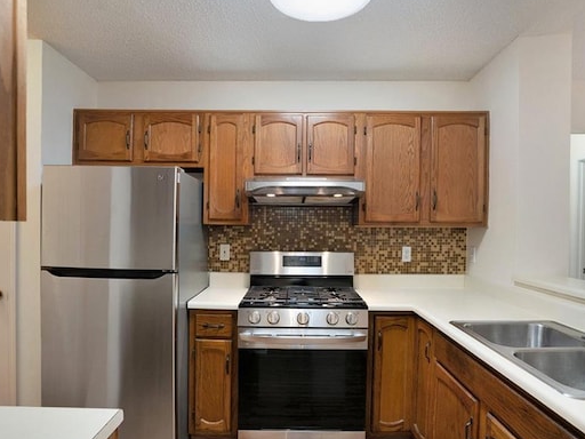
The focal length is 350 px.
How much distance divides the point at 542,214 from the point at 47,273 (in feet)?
9.47

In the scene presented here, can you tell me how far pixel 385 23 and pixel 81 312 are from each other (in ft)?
7.65

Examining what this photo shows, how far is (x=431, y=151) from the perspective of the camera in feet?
8.03

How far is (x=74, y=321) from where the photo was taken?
2.05m

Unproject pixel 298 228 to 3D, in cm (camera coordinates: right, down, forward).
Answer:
(5, 7, 273)

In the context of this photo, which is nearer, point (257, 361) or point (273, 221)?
point (257, 361)

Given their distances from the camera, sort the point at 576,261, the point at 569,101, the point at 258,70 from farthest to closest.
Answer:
1. the point at 576,261
2. the point at 258,70
3. the point at 569,101

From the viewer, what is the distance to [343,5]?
1.42 m

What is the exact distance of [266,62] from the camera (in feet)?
7.91

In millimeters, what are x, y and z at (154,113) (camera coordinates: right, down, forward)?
(-975, -753, 2570)

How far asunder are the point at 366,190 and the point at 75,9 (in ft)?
6.39

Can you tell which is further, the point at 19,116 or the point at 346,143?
the point at 346,143

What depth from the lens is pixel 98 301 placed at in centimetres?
203

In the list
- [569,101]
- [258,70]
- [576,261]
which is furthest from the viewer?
[576,261]

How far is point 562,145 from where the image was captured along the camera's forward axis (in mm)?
2010

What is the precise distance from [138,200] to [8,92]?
1571 millimetres

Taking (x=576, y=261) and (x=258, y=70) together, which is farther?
(x=576, y=261)

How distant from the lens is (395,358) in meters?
2.13

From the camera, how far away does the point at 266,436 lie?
208 cm

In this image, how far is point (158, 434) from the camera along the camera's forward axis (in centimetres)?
201

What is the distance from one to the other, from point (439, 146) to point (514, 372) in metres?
1.70

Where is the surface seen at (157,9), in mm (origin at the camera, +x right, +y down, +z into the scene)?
(-694, -1082, 1865)

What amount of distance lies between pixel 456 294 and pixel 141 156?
2453 millimetres
